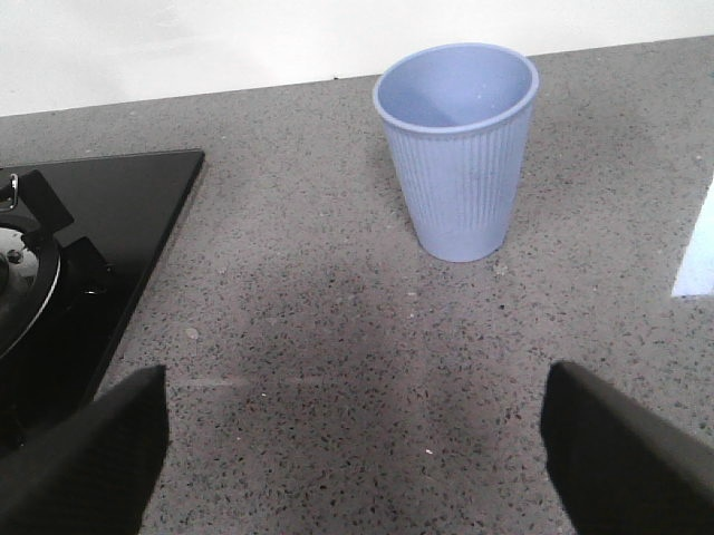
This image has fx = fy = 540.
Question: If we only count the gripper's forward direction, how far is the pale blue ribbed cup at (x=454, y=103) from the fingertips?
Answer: 21.7 cm

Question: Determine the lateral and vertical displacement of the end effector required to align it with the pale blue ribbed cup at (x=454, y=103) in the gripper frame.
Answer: 5.5 cm right and 4.3 cm up

